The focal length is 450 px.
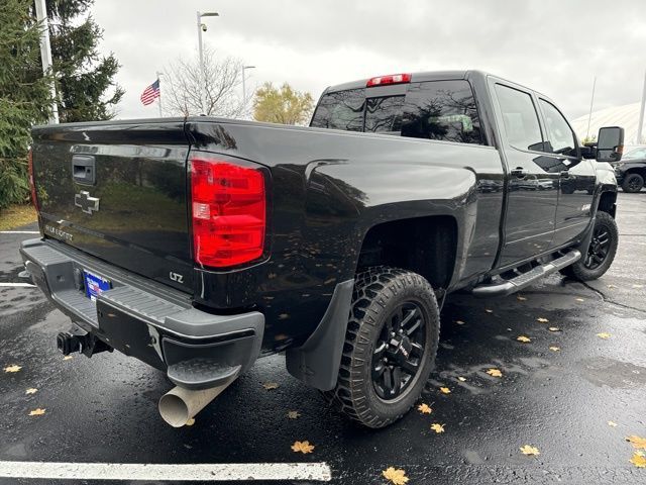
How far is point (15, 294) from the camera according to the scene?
4.87 metres

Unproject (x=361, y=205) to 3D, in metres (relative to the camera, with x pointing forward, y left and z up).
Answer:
(2.18, -0.19, 0.18)

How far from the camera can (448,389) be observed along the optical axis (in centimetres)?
309

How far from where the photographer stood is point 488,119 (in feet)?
10.7

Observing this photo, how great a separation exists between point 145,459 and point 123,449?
0.56 ft

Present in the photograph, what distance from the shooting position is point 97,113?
12.6 metres

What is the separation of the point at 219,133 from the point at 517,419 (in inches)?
94.1

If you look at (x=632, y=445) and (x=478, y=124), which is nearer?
(x=632, y=445)

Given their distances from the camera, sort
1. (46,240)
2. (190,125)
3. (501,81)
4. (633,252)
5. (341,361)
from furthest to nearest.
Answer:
(633,252), (501,81), (46,240), (341,361), (190,125)

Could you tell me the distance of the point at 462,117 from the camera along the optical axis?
3340 millimetres

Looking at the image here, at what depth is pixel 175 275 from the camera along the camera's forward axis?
1986 mm

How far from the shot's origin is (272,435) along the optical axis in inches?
101

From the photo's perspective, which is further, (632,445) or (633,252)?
(633,252)

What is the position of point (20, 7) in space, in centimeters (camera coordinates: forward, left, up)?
(875, 584, 453)

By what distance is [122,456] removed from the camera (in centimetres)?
237

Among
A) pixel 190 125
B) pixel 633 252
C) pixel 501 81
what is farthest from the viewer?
pixel 633 252

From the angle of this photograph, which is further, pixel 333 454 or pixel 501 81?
pixel 501 81

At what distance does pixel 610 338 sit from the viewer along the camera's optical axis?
396 cm

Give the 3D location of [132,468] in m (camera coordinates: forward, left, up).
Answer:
(2.28, 0.96, -1.14)

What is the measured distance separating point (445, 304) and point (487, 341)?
2.98 ft

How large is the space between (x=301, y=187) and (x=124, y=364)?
231 cm

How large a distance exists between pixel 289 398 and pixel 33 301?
327cm

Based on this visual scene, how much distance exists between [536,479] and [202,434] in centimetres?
178
